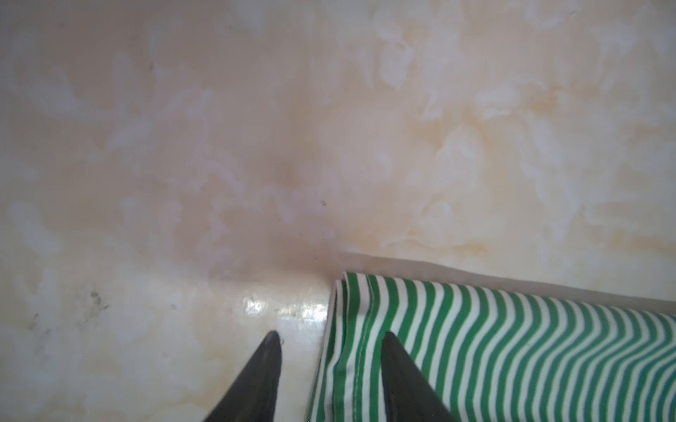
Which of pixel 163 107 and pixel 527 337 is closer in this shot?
pixel 163 107

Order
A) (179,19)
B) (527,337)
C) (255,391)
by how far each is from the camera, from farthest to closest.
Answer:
(527,337) → (179,19) → (255,391)

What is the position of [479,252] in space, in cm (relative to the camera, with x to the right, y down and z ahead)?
(7.8, 2.1, 12.3)

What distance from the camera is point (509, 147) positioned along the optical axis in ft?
0.377

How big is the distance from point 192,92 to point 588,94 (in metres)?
0.184

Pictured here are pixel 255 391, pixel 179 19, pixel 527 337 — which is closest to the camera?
pixel 255 391

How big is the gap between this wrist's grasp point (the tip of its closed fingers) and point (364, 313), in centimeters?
2.8

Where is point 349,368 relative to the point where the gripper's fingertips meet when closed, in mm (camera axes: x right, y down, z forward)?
(11, 27, 30)

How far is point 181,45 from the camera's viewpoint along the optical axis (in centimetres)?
10.0

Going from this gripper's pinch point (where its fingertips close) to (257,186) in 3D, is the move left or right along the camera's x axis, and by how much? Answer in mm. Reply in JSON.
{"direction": "left", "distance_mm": 34}

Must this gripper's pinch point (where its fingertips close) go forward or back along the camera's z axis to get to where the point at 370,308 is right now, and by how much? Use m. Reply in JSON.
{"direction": "forward", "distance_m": 0.022}

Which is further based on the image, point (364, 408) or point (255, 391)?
point (364, 408)

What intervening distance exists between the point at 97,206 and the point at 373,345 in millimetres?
146

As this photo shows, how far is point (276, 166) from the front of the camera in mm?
111

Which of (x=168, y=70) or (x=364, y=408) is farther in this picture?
(x=364, y=408)

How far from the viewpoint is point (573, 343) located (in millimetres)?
130

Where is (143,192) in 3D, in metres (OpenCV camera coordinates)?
(-0.087, -0.008, 0.109)

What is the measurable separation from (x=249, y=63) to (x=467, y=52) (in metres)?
0.098

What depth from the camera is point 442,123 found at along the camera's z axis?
4.39 inches

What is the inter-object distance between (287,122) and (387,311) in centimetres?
9.7

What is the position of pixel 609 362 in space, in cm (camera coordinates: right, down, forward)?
(16.1, 8.2, 13.6)

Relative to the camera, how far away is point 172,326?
12.1cm

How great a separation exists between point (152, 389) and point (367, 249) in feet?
0.441

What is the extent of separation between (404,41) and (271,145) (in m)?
0.073

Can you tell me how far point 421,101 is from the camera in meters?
0.109

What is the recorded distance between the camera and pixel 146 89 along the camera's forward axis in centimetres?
10.2

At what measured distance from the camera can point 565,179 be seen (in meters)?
0.119
